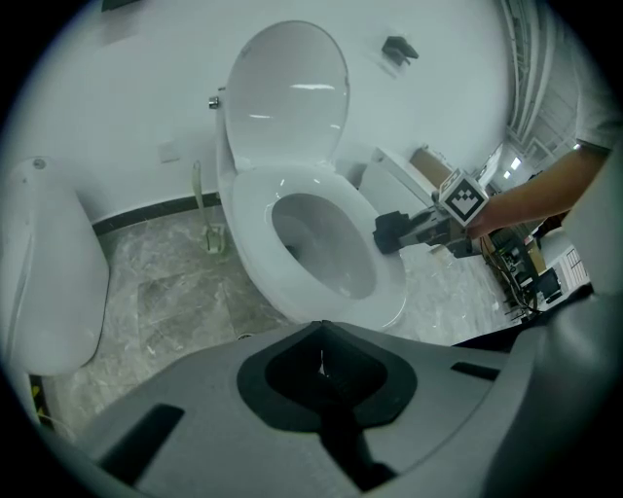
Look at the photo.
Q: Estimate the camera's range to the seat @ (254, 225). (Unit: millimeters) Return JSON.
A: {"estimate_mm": 253}
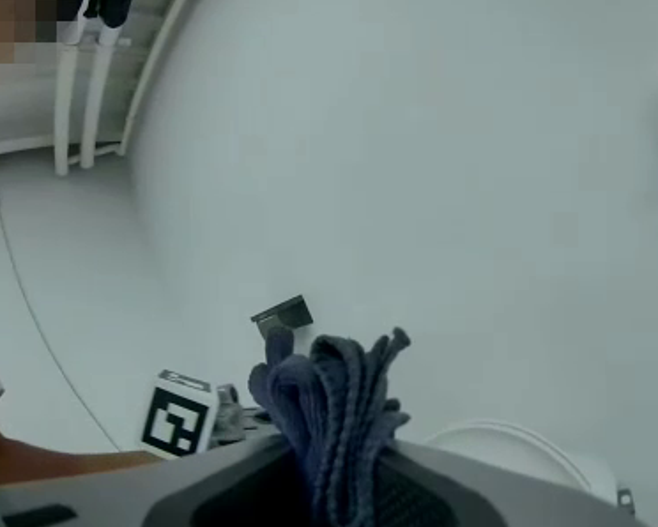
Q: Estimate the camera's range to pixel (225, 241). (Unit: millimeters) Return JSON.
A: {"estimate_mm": 1029}
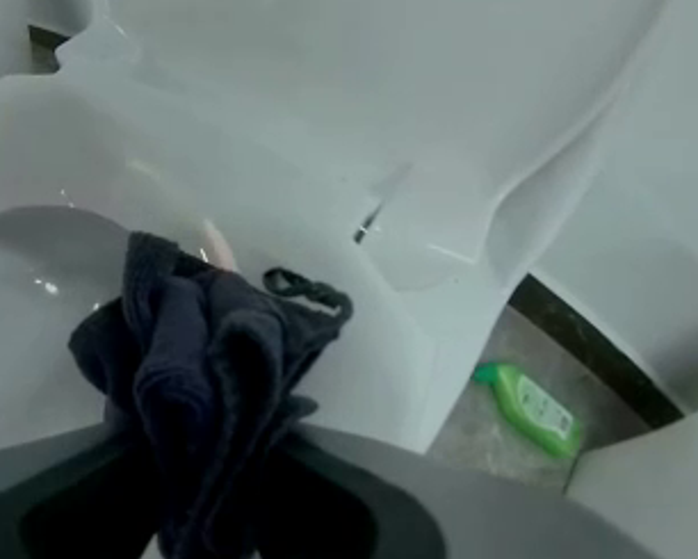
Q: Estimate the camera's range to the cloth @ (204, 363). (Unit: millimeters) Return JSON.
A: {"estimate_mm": 80}
